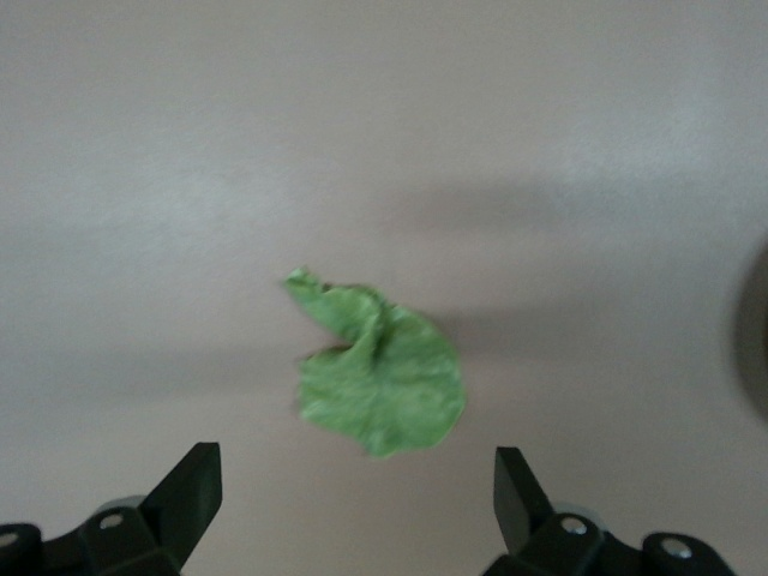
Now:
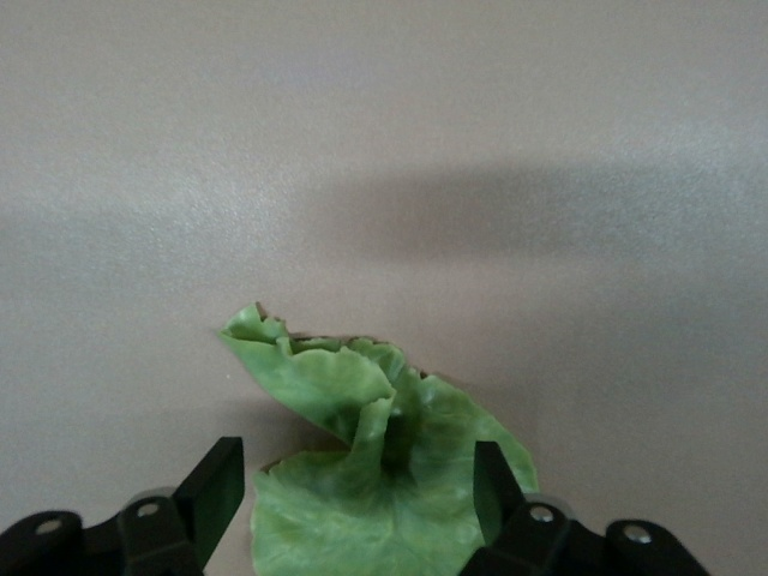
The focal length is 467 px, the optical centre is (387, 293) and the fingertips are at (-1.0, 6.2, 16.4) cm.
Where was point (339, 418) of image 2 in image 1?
[348, 328]
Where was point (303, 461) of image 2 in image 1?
[327, 354]
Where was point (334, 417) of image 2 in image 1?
[345, 328]
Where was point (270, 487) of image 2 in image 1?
[308, 371]
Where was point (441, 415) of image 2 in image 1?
[403, 327]
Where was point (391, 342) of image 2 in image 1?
[378, 287]
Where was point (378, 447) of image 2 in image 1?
[369, 345]
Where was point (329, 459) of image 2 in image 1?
[342, 352]
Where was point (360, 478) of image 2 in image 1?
[359, 362]
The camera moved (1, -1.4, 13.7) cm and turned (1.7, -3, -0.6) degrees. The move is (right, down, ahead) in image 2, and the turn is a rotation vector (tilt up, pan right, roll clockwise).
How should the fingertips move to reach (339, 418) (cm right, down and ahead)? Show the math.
Same point in image 1: (348, 328)
Lens distortion: small
Corrected for the turn = (348, 328) rotated by (-1.7, 3, 0.6) degrees = (372, 342)
Parallax in y = 342 - 418 = -76 px
Pixels from centre = 342 - 293 = 49 px
Depth = (focal length × move down - pixels from centre × move ahead) / parallax = (467 × (-1.4) - 49 × 13.7) / (-76) = (-653.8 - 671.3) / (-76) = -1325.1 / (-76) = 17.4 cm
Right of the camera = (x - centre x) × depth / focal length = (339 - 387) × 17.4 / 467 = -1.8 cm
Down from the camera = (y - centre y) × depth / focal length = (418 - 293) × 17.4 / 467 = 4.7 cm
Offset = (right, down, depth) - fingertips = (-1.8, 4.7, 17.4) - (-1.0, 6.2, 16.4) = (-0.8, -1.5, 1.0) cm
Would closing now pinch that exact spot? maybe
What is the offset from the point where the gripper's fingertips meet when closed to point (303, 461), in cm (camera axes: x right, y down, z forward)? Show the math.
Same point in image 1: (327, 354)
Lens distortion: small
Corrected for the turn = (327, 354) rotated by (-1.7, 3, 0.6) degrees = (351, 367)
Parallax in y = 367 - 461 = -94 px
Pixels from centre = 367 - 293 = 74 px
Depth = (focal length × move down - pixels from centre × move ahead) / parallax = (467 × (-1.4) - 74 × 13.7) / (-94) = (-653.8 - 1013.8) / (-94) = -1667.6 / (-94) = 17.7 cm
Right of the camera = (x - centre x) × depth / focal length = (303 - 387) × 17.7 / 467 = -3.2 cm
Down from the camera = (y - centre y) × depth / focal length = (461 - 293) × 17.7 / 467 = 6.4 cm
Offset = (right, down, depth) - fingertips = (-3.2, 6.4, 17.7) - (-1.0, 6.2, 16.4) = (-2.2, 0.2, 1.3) cm
Would closing now pinch that exact spot? maybe
